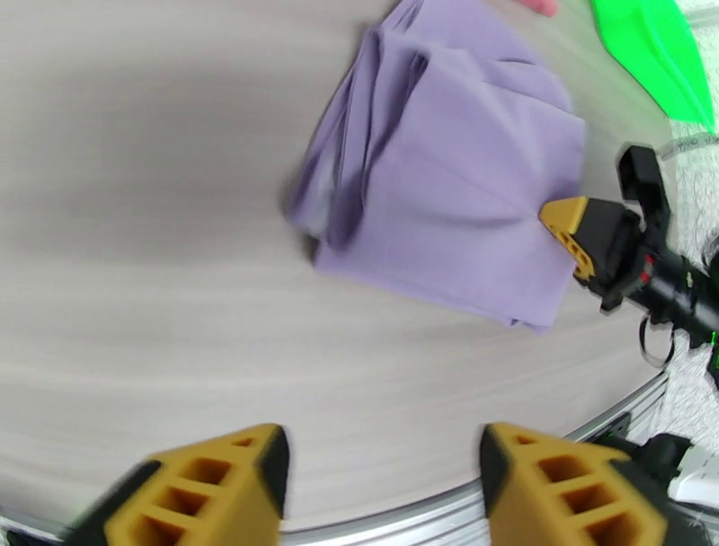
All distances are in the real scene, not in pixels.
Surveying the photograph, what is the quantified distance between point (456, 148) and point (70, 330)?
10.81 inches

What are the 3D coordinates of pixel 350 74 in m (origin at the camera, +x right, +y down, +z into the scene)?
(-0.013, -0.123, 0.220)

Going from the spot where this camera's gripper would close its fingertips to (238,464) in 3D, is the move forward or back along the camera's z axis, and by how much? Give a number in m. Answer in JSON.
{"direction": "back", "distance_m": 0.025}

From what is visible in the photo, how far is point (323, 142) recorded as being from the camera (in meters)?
0.215

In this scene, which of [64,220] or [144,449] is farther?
[144,449]

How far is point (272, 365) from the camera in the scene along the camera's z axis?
0.210 metres

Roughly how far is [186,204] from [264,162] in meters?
0.050

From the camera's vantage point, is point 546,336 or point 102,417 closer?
point 102,417

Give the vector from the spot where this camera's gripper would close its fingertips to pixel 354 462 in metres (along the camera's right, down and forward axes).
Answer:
(-0.015, 0.090, 0.149)

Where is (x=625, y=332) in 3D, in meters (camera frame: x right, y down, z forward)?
(0.348, 0.091, 0.419)

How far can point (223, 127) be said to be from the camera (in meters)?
0.188

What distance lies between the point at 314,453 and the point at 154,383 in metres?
0.113

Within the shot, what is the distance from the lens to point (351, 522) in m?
0.241

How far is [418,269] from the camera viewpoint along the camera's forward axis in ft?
0.822

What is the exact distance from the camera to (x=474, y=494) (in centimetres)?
30.1

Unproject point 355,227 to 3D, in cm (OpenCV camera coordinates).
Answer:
(-1.0, -2.3, 22.7)

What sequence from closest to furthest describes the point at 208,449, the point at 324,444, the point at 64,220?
the point at 208,449 → the point at 64,220 → the point at 324,444

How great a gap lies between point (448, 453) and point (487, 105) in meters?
0.278

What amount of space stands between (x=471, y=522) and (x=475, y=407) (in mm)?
147

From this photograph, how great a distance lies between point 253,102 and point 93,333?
160mm

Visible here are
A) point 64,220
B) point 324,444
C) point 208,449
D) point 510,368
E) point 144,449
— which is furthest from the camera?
point 510,368

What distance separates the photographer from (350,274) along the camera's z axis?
230 millimetres

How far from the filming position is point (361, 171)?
0.227 metres

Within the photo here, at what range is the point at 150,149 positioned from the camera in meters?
0.170

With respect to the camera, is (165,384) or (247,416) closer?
(165,384)

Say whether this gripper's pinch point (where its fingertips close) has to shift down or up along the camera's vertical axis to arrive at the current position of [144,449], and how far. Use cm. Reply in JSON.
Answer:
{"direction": "down", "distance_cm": 6.2}

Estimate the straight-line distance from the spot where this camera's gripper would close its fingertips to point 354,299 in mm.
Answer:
145
